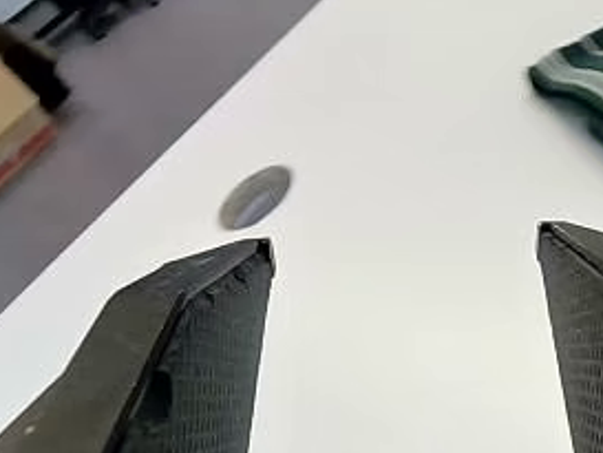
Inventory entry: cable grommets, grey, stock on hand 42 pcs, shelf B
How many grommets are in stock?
42 pcs
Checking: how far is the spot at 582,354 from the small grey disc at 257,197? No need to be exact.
Straight line: 361 mm.
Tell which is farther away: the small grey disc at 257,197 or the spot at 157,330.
My answer is the small grey disc at 257,197.
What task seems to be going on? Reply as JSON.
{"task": "unclear, perhaps moving over a table towards a striped cloth"}
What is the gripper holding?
The gripper isn't holding anything.
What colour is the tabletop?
The tabletop is white.
